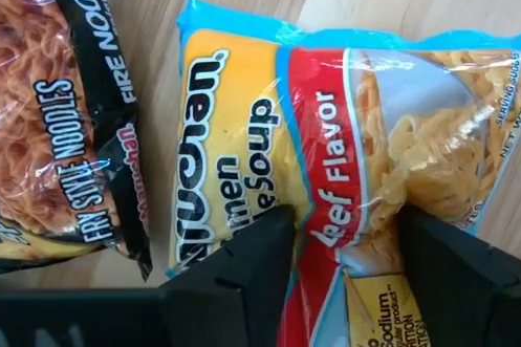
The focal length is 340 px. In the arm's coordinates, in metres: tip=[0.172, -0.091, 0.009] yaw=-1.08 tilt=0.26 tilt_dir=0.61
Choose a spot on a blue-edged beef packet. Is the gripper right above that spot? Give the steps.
Blue-edged beef packet: at (362, 127)
Where the gripper would land: (343, 220)
Offset right in the image ≈ 0.003 m
Offset up in the image ≈ 0.029 m
Image right, in the arm's axes = (cos(yaw), sin(yaw)) = (cos(-1.08), sin(-1.08)) = (0.471, -0.882)
Image up, in the arm's axes = (-sin(yaw), cos(yaw)) = (0.882, 0.471)
Move = offset right × image right + offset up × image up = 0.003 × (0.471, -0.882) + 0.029 × (0.882, 0.471) = (0.027, 0.011) m
New position = tip + move = (0.172, -0.091) + (0.027, 0.011) = (0.199, -0.080) m
Distance to move = √(0.027² + 0.011²) = 0.029 m
Lined up (within 0.02 m)? 0.029 ≥ 0.02, so no
